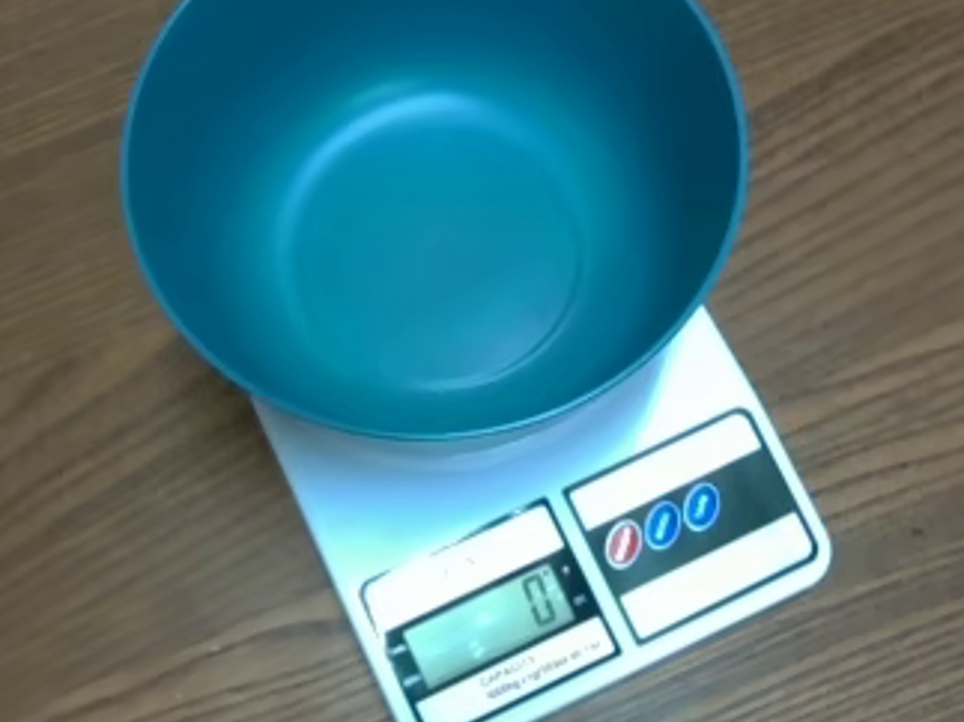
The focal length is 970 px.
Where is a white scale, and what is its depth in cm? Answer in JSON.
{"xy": [547, 553], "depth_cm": 31.3}
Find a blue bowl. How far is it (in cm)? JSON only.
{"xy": [434, 165], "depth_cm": 32.5}
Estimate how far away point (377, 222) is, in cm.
32.1
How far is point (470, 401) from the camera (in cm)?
31.0
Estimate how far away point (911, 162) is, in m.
0.365
